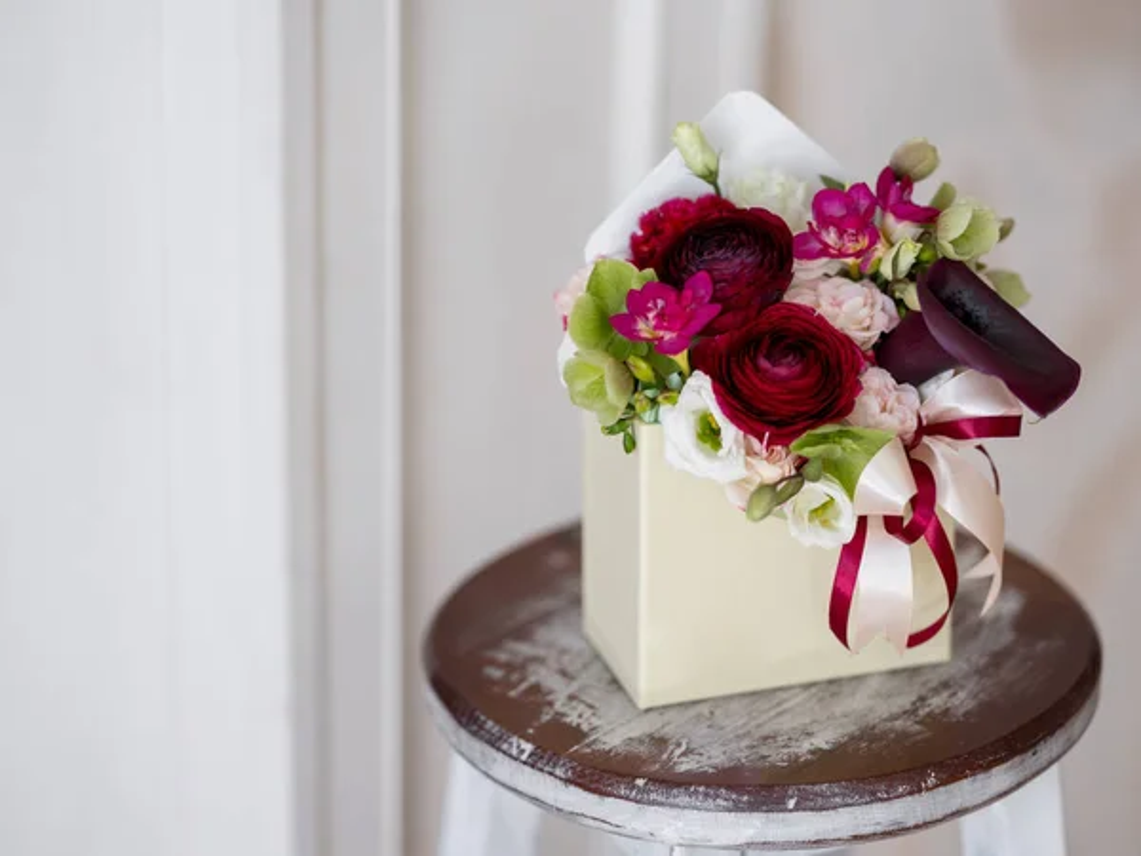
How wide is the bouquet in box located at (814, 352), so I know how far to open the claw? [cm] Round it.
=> Maybe 22 centimeters.
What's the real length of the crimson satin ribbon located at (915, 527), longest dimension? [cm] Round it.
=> It's 12 centimeters long.
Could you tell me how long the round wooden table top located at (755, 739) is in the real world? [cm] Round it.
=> About 30 centimeters.
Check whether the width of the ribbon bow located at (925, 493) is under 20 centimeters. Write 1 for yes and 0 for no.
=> 1
